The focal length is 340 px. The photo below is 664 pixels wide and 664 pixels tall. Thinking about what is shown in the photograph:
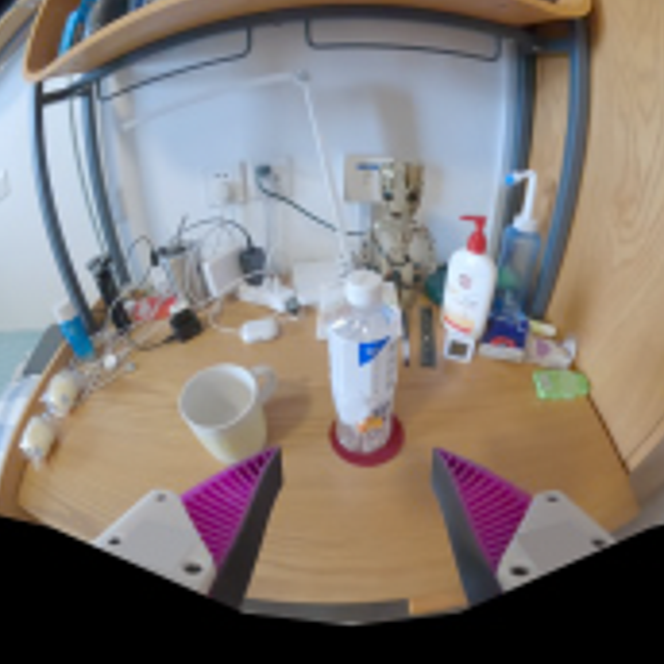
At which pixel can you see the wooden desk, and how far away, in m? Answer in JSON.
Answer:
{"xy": [326, 507], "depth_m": 0.320}

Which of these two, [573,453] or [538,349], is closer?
[573,453]

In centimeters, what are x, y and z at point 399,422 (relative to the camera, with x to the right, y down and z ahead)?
(8.1, 11.2, 39.7)

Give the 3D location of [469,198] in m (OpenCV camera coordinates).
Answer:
(0.272, -0.266, 0.599)

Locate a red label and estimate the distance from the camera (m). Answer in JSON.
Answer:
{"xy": [461, 322], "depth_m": 0.486}

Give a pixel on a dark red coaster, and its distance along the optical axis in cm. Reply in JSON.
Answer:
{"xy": [368, 457], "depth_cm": 36.2}

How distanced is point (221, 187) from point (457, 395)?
1.790 feet

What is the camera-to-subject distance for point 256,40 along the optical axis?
406 mm

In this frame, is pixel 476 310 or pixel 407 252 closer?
pixel 476 310

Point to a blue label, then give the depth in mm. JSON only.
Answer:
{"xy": [360, 364], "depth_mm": 280}

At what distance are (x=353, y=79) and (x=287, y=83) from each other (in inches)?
4.52

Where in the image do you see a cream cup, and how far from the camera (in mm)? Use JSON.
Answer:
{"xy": [221, 407], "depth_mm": 385}

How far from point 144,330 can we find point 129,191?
303 millimetres

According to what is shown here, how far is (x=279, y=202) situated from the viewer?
610mm

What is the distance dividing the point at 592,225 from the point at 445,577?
485 mm

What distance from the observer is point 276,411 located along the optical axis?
1.398 feet

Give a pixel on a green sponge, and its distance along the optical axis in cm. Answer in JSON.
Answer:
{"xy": [553, 380], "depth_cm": 40.7}

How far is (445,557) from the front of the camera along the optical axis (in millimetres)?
260

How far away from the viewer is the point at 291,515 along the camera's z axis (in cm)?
31.4

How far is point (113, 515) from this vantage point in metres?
0.29

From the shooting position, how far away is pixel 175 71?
16.76 inches

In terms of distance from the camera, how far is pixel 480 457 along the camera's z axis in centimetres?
34.7

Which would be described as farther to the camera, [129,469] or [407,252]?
[407,252]
